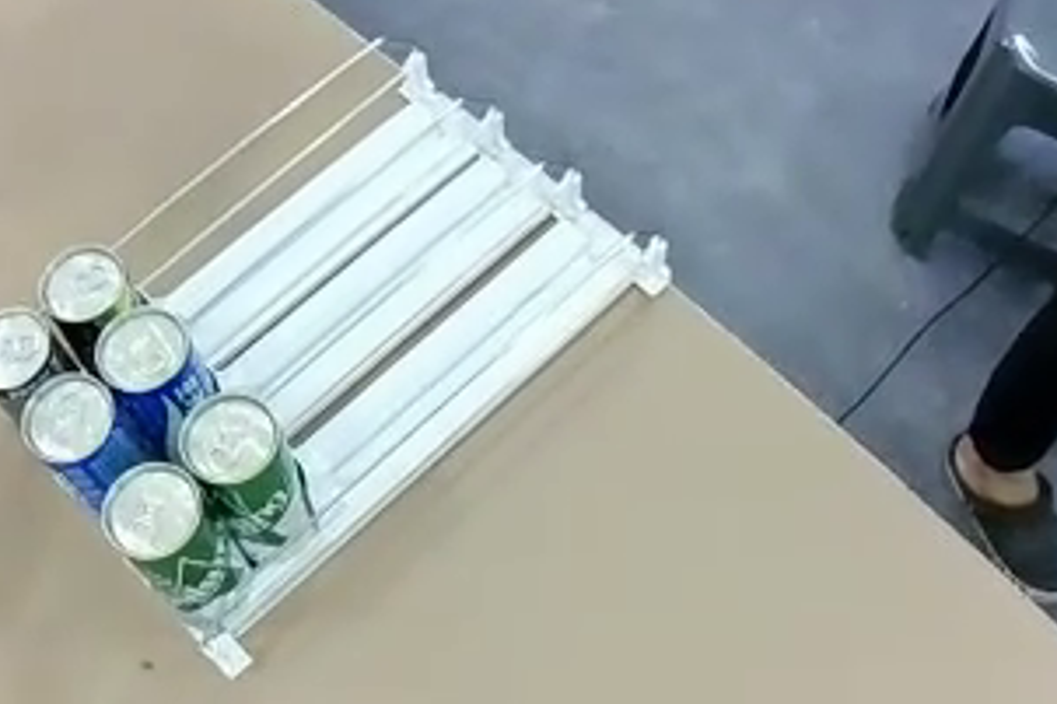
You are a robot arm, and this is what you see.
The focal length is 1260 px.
Distance from the silver-topped can near (159, 520) to the rack near (407, 292) (inches)?
Answer: It's about 10.5 inches.
which one closer to camera, the rack near (407, 292) or the Pepsi can near (71, 425)?
Answer: Should be the Pepsi can.
From this photo, how wide is the silver-topped can near (159, 520) (inches)?
Answer: Around 1.9 inches, I'd say.
How far back from the lens is the silver-topped can near (159, 520) (inches)?
Answer: Close to 24.6 inches.
